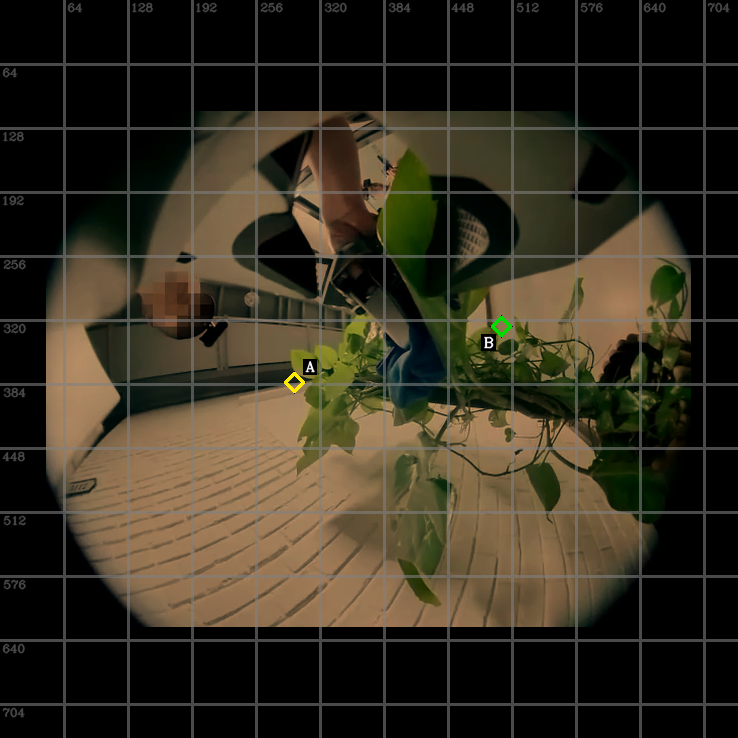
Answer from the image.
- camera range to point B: 3211 mm
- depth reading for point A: 2518 mm
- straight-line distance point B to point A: 5085 mm
